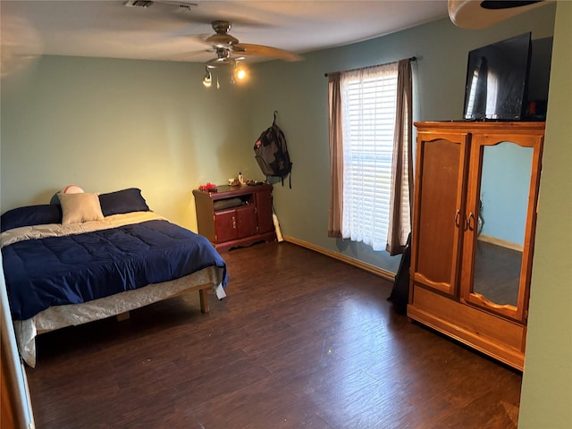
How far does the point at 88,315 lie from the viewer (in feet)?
9.53

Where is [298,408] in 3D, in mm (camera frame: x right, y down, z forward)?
(68, 1103, 2297)

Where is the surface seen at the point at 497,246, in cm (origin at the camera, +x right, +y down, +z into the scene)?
(134, 20, 257)

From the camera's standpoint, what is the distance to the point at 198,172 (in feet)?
17.4

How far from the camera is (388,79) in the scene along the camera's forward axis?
367cm

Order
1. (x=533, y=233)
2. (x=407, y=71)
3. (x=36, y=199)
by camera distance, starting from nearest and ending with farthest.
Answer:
(x=533, y=233) < (x=407, y=71) < (x=36, y=199)

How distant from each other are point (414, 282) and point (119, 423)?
7.22 feet

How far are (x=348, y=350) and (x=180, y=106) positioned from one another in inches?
143

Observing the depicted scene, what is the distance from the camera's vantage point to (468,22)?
0.86 metres

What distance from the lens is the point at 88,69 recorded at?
14.4 feet

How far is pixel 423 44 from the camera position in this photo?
337cm

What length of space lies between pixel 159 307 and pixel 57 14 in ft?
7.79

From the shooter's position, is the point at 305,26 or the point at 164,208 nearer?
the point at 305,26

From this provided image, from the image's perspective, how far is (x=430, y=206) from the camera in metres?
2.92

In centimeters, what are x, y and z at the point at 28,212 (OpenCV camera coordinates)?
(-257, -2, 404)

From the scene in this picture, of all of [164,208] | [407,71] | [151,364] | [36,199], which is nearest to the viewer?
[151,364]

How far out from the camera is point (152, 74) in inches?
188

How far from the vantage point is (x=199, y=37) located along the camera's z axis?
3514mm

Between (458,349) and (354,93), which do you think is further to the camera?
(354,93)

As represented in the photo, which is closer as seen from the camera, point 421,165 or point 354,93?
point 421,165

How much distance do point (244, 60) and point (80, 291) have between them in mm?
3339

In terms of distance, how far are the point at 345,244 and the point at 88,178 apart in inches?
118

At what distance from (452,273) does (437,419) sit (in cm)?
99
